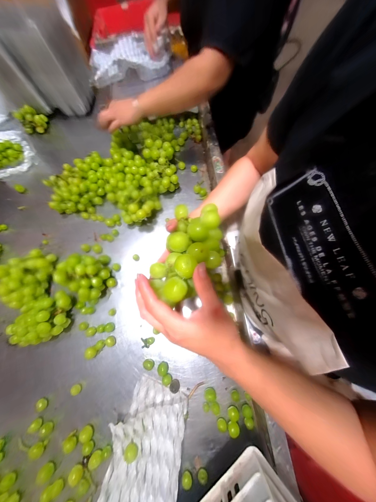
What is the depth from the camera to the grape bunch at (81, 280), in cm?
44.9
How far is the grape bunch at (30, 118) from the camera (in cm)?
63.6
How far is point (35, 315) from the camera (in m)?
0.392
